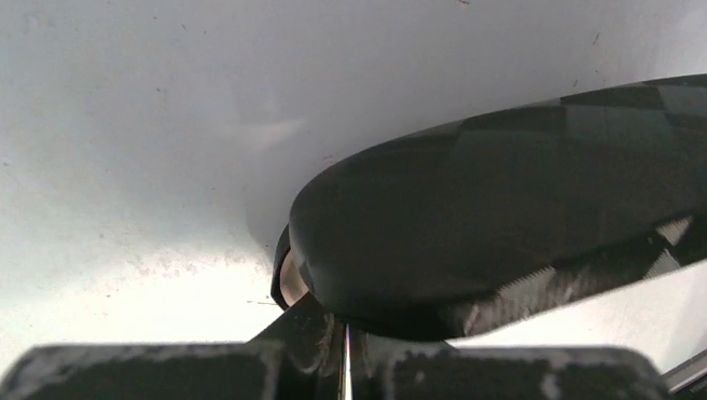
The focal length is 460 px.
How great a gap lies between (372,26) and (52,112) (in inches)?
2.98

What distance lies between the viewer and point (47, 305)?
0.395 feet

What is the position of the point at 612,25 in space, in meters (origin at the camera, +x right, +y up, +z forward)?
(0.085, 0.057, 0.151)

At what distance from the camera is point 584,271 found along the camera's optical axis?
87mm

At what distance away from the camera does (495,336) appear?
0.750 ft

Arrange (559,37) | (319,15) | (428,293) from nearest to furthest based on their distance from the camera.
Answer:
(428,293) < (319,15) < (559,37)

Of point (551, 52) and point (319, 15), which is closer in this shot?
point (319, 15)

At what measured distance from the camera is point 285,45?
11.1 centimetres

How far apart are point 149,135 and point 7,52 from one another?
30 mm

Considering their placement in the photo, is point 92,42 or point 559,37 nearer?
point 92,42

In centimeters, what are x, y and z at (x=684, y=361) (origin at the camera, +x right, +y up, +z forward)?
(28.0, -13.7, 38.6)

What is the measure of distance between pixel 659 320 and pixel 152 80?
342mm

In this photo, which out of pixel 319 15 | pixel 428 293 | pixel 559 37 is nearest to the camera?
pixel 428 293

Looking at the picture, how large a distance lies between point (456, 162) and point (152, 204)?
3.05 inches

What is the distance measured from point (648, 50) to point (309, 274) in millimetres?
147

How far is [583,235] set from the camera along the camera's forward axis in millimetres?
88

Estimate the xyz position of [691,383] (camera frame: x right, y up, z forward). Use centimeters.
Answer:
(29.9, -16.2, 40.4)

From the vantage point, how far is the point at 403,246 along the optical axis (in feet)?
0.310

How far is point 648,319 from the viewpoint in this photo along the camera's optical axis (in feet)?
0.987

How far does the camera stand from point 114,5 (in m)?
0.092

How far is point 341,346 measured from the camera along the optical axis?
79 mm

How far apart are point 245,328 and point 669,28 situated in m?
0.181

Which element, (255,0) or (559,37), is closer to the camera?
(255,0)
